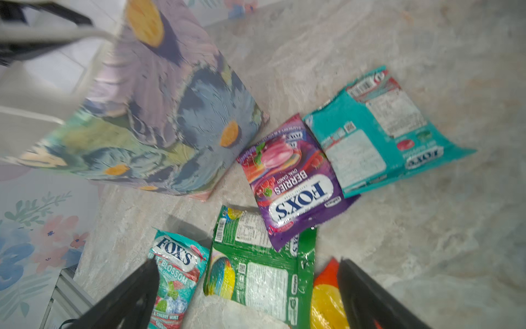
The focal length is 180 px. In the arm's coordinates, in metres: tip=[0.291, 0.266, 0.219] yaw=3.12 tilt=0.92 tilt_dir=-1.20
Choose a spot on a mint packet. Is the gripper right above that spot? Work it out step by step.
Mint packet: at (262, 278)
Going straight down, the gripper lands at: (309, 249)
Error right in the image: about -0.064 m
Error up in the image: about -0.034 m
Image right, in the arm's axes = (cos(yaw), sin(yaw)) = (cos(3.12), sin(3.12)) = (-1.000, 0.022)
Image up, in the arm's axes = (-sin(yaw), cos(yaw)) = (-0.022, -1.000)
Move = error right * image right + error up * image up = -0.064 * (-1.000, 0.022) + (-0.034) * (-0.022, -1.000) = (0.065, 0.033) m
Target = tip + move = (0.291, 0.266) + (0.065, 0.033) = (0.356, 0.299) m
Distance to move = sqrt(0.065^2 + 0.033^2) = 0.073 m
Lined up (within 0.02 m)? 0.073 >= 0.02, so no
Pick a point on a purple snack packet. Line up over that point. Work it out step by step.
Purple snack packet: at (287, 169)
Going straight down, the gripper lands at: (309, 249)
Error right in the image: about -0.017 m
Error up in the image: about 0.107 m
Image right, in the arm's axes = (cos(yaw), sin(yaw)) = (cos(3.12), sin(3.12)) = (-1.000, 0.022)
Image up, in the arm's axes = (-sin(yaw), cos(yaw)) = (-0.022, -1.000)
Move = error right * image right + error up * image up = -0.017 * (-1.000, 0.022) + 0.107 * (-0.022, -1.000) = (0.015, -0.107) m
Target = tip + move = (0.291, 0.266) + (0.015, -0.107) = (0.306, 0.159) m
Distance to move = sqrt(0.015^2 + (-0.107)^2) = 0.108 m
Lined up before the move (within 0.02 m)? 0.108 >= 0.02, so no
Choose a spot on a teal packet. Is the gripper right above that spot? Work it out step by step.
Teal packet: at (380, 143)
Going straight down, the gripper lands at: (309, 249)
Error right in the image: about 0.107 m
Error up in the image: about 0.120 m
Image right, in the arm's axes = (cos(yaw), sin(yaw)) = (cos(3.12), sin(3.12)) = (-1.000, 0.022)
Image up, in the arm's axes = (-sin(yaw), cos(yaw)) = (-0.022, -1.000)
Move = error right * image right + error up * image up = 0.107 * (-1.000, 0.022) + 0.120 * (-0.022, -1.000) = (-0.110, -0.118) m
Target = tip + move = (0.291, 0.266) + (-0.110, -0.118) = (0.181, 0.148) m
Distance to move = sqrt((-0.110)^2 + (-0.118)^2) = 0.161 m
Lined up (within 0.02 m)? 0.161 >= 0.02, so no
